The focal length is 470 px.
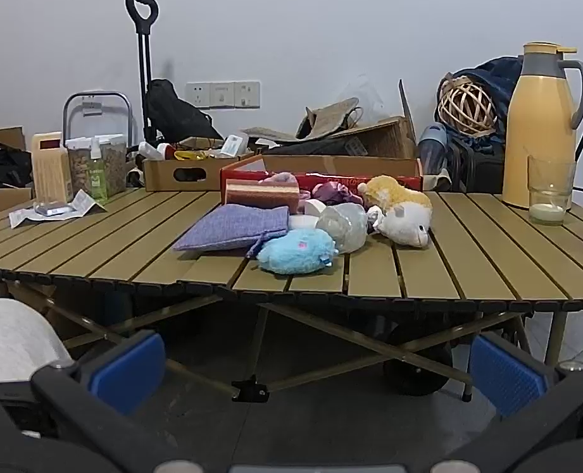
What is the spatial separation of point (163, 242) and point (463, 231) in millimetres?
437

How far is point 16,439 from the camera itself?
5.9 centimetres

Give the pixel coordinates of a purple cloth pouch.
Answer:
[234,229]

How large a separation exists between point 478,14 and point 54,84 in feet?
5.09

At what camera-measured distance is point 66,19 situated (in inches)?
59.23

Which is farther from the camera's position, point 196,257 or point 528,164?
point 528,164

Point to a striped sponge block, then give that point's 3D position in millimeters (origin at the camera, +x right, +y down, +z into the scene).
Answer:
(263,196), at (-38, -53, 624)

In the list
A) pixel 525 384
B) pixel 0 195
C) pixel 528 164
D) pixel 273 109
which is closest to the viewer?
pixel 525 384

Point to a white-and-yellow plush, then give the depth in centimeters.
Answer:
(401, 212), 58.8 centimeters

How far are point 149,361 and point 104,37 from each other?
1709mm

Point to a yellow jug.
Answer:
(540, 126)

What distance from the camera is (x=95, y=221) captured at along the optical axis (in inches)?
30.02

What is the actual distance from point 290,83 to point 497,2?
2.481ft

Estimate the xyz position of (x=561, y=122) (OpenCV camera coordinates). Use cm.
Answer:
(48.1, -20.4, 72.5)

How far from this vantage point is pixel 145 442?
66 millimetres

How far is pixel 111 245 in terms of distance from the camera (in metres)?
0.63

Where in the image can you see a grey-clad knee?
(2, 338)

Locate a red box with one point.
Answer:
[242,169]

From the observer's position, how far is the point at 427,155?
1.09 meters

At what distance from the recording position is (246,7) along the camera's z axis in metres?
1.43

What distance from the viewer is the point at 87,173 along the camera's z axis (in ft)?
2.99

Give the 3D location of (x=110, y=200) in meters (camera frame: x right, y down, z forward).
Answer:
(-0.375, -0.072, 0.923)

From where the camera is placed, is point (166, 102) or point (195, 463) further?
point (166, 102)
